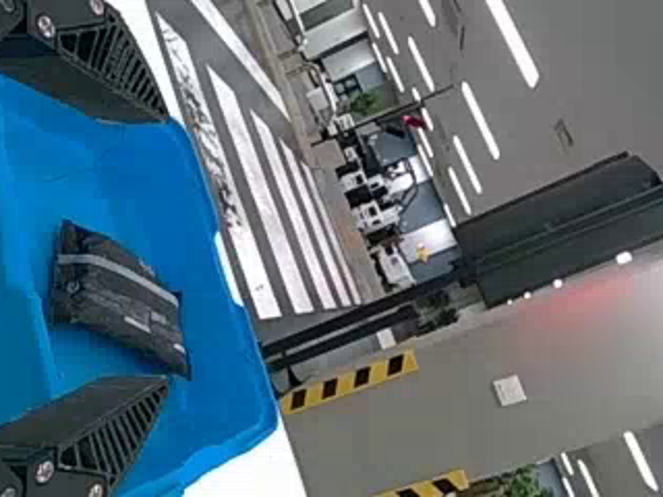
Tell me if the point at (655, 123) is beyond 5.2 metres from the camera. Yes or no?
no
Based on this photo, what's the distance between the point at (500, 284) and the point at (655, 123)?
about 2.06 metres
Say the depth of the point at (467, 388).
about 2.28 metres
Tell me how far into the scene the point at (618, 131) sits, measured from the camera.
about 3.28 metres
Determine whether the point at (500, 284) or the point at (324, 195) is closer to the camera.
the point at (500, 284)
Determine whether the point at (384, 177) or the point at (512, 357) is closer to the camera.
the point at (512, 357)
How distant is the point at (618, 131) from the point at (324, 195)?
about 4.49 metres
